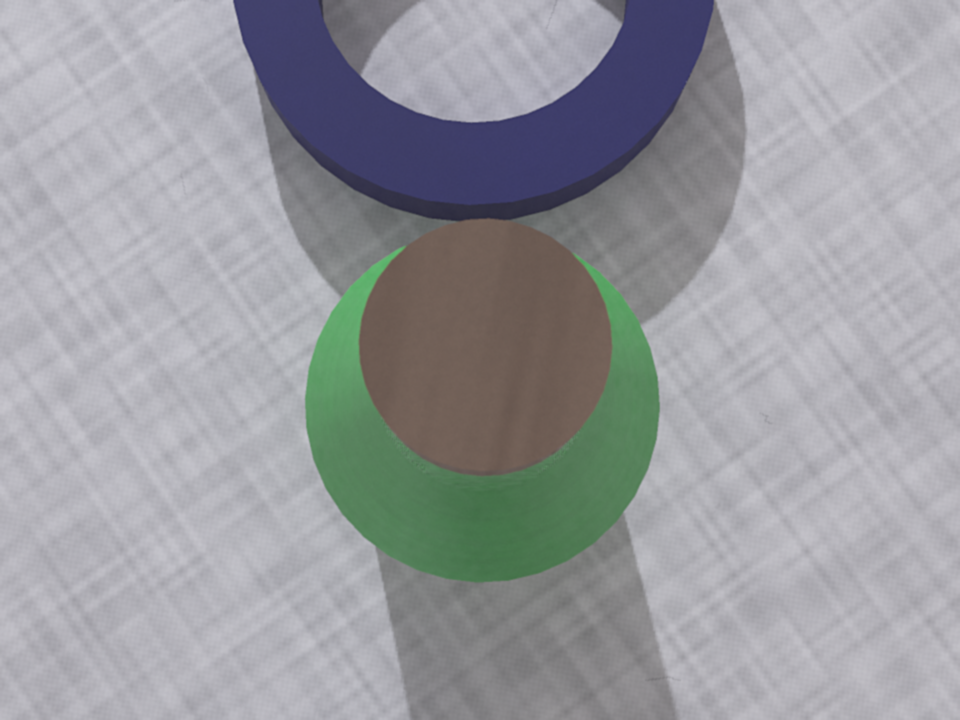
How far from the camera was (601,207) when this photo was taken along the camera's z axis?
0.45 meters

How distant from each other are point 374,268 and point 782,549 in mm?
174

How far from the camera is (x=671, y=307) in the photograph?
0.45 m

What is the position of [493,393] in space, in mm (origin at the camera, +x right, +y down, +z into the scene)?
(2, 4, 215)

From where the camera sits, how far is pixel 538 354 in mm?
216

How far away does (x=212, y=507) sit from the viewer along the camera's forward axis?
44.4cm

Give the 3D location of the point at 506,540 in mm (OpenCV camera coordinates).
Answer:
(4, 28, 287)

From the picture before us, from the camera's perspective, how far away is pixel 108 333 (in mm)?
448

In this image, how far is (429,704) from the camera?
0.44 metres

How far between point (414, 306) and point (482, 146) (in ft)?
0.71

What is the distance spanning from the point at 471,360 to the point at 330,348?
0.09 m

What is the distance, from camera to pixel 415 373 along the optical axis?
215 millimetres

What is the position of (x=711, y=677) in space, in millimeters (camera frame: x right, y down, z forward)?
(56, 76, 440)

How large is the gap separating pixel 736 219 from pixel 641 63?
0.05 metres

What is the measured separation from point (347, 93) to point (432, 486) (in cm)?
18.1

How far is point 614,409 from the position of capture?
0.924ft

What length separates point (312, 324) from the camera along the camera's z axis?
1.472 feet

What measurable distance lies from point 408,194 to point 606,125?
4.9 cm
